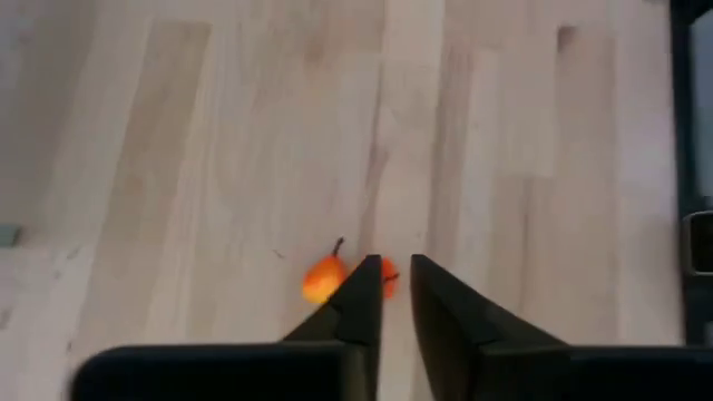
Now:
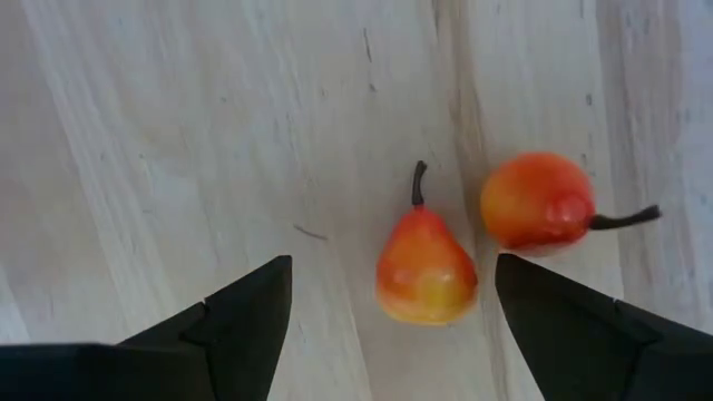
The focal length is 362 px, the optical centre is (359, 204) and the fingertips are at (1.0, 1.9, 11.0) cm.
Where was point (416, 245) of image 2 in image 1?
[326, 267]
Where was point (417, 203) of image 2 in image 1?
[334, 253]
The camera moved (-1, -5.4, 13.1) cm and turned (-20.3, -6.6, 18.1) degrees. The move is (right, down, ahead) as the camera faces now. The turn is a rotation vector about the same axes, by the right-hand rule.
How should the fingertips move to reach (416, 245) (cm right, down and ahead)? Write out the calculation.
Same point in image 1: (326, 267)
Lens distortion: small
Without the rotation = (326, 267) rotated by (20.3, 6.6, -18.1) degrees = (368, 140)
Shift in y = 140 - 245 = -105 px
Pixels from centre = 140 - 204 = -64 px
Depth = (focal length * move down - pixels from centre * move ahead) / shift = (362 * (-5.4) - (-64) * 13.1) / (-105) = (-1954.8 - (-838.4)) / (-105) = -1116.4 / (-105) = 10.6 cm
Right of the camera = (x - centre x) * depth / focal length = (416 - 359) * 10.6 / 362 = 1.7 cm
Down from the camera = (y - centre y) * depth / focal length = (245 - 204) * 10.6 / 362 = 1.2 cm
Offset = (right, down, depth) - fingertips = (1.7, 1.2, 10.6) - (1.0, 1.9, 11.0) = (0.7, -0.7, -0.4) cm
Between the fingers? yes
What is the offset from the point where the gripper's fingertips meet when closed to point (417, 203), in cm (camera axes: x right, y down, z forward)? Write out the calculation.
Same point in image 1: (334, 253)
Lens distortion: small
Without the rotation = (334, 253) rotated by (20.3, 6.6, -18.1) degrees = (372, 124)
Shift in y = 124 - 203 = -79 px
Pixels from centre = 124 - 204 = -80 px
Depth = (focal length * move down - pixels from centre * move ahead) / shift = (362 * (-5.4) - (-80) * 13.1) / (-79) = (-1954.8 - (-1048)) / (-79) = -906.8 / (-79) = 11.5 cm
Right of the camera = (x - centre x) * depth / focal length = (417 - 359) * 11.5 / 362 = 1.8 cm
Down from the camera = (y - centre y) * depth / focal length = (203 - 204) * 11.5 / 362 = 0.0 cm
Offset = (right, down, depth) - fingertips = (1.8, 0.0, 11.5) - (1.0, 1.9, 11.0) = (0.8, -1.9, 0.5) cm
Between the fingers? maybe
